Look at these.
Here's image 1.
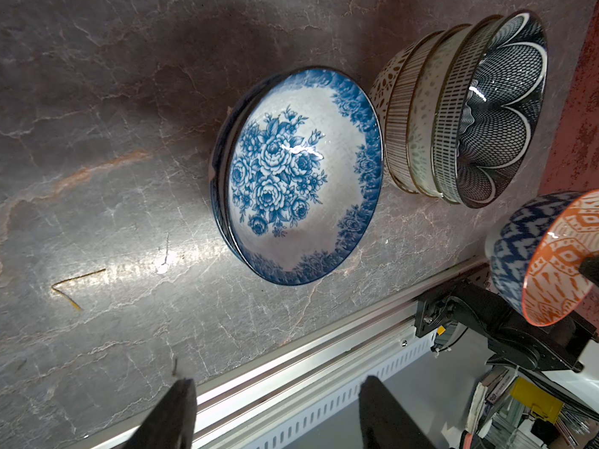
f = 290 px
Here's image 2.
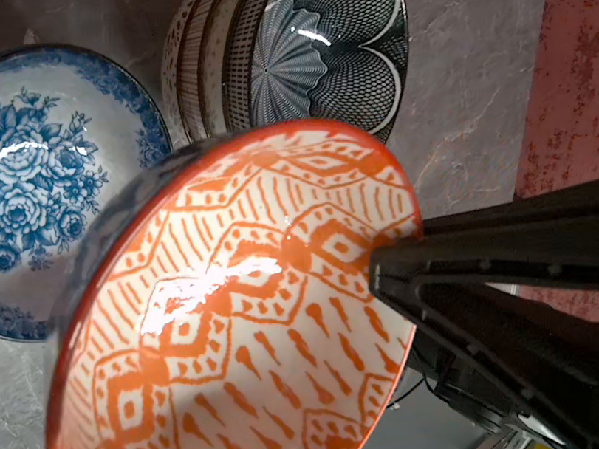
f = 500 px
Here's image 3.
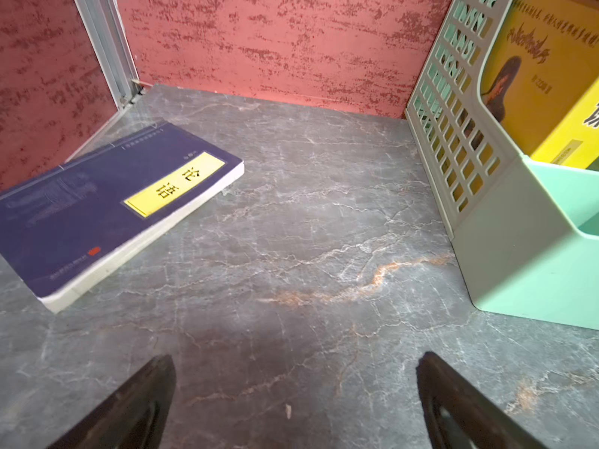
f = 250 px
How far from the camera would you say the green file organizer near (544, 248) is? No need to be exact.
6in.

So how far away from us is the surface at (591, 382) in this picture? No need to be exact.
I'd estimate 7in.

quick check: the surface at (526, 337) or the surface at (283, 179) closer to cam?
Should be the surface at (526, 337).

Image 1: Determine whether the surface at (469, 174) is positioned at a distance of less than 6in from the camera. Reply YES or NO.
NO

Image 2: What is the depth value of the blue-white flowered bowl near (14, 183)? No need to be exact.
It's roughly 8in from the lens.

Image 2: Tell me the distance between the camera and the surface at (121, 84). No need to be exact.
Around 8in.

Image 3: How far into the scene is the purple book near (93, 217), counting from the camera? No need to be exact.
It's about 8in away.

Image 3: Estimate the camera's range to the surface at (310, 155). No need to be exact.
12in or so.

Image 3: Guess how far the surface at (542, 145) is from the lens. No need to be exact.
Somewhere near 7in.

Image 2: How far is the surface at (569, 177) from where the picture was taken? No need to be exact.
Maybe 29in.

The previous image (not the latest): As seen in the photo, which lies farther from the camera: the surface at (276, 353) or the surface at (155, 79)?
The surface at (155, 79) is farther.

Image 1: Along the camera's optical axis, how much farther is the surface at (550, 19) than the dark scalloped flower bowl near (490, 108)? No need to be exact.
Roughly 8in.

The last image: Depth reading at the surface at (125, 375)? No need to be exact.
6in, roughly.

